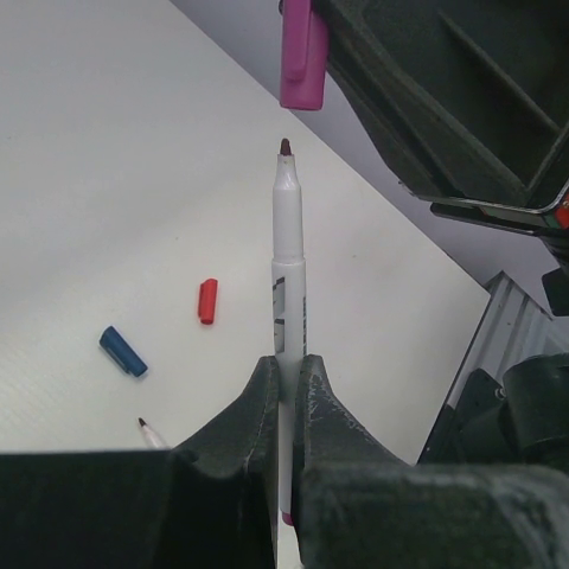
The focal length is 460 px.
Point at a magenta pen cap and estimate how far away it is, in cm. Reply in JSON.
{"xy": [304, 53], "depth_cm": 10.8}
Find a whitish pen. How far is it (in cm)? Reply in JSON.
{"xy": [287, 261], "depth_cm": 12.9}
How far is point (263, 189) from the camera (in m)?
0.516
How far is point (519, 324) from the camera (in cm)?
61.3
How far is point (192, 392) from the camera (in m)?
0.349
